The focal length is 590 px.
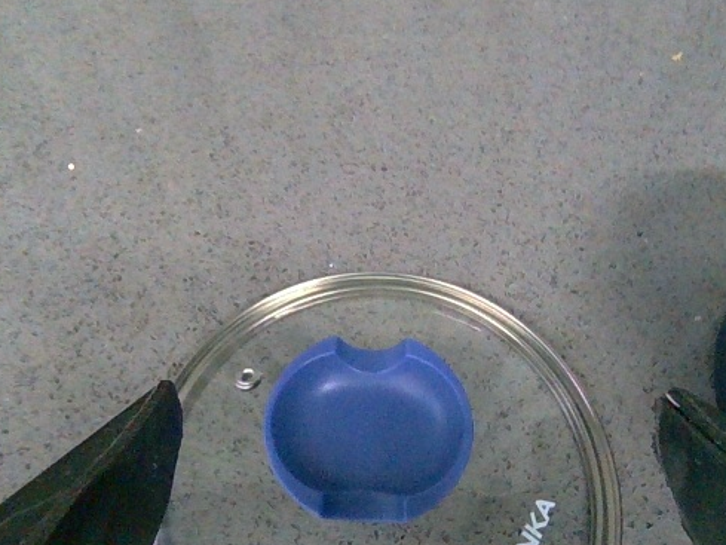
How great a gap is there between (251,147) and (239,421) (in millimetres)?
166

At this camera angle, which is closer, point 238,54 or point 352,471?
point 352,471

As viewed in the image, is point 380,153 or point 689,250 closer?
point 689,250

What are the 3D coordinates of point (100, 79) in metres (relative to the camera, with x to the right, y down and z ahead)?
(-0.168, -0.123, 0.377)

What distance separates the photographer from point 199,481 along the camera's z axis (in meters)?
0.219

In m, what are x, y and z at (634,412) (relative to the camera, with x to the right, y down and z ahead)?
(0.111, 0.057, 0.242)

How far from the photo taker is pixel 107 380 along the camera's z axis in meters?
0.246

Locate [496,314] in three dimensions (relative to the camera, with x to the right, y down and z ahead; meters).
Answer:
(0.060, 0.019, 0.268)

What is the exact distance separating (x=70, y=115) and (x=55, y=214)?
8.4cm

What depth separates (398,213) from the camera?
307 millimetres

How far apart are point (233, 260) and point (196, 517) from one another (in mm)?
120

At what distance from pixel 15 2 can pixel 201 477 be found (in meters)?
0.401

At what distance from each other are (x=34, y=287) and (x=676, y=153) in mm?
348

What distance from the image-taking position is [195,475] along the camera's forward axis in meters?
0.220

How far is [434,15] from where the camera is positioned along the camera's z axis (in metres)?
0.428

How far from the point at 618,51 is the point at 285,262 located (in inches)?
11.12

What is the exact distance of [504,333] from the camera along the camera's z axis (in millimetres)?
262

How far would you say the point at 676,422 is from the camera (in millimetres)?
94

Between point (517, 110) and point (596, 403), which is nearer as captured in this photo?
point (596, 403)

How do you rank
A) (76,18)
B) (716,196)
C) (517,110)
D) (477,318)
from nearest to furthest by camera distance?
(477,318) < (716,196) < (517,110) < (76,18)

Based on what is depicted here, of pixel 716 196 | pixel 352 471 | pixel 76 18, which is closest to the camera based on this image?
pixel 352 471

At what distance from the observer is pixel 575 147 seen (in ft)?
1.122

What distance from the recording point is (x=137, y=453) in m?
0.082
